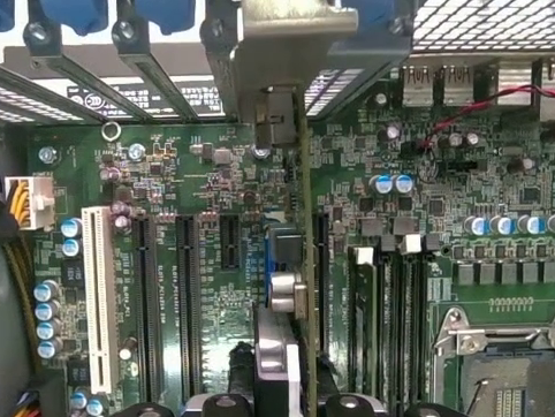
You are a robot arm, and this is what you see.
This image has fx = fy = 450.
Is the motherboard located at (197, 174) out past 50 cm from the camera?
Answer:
no
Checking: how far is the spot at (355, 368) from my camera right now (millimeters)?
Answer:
218 mm
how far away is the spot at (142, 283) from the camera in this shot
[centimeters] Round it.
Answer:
21 cm
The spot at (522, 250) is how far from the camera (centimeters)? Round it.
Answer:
22 cm
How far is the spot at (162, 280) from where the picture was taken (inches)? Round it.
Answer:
8 in
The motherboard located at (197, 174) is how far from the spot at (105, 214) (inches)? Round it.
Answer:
2 in
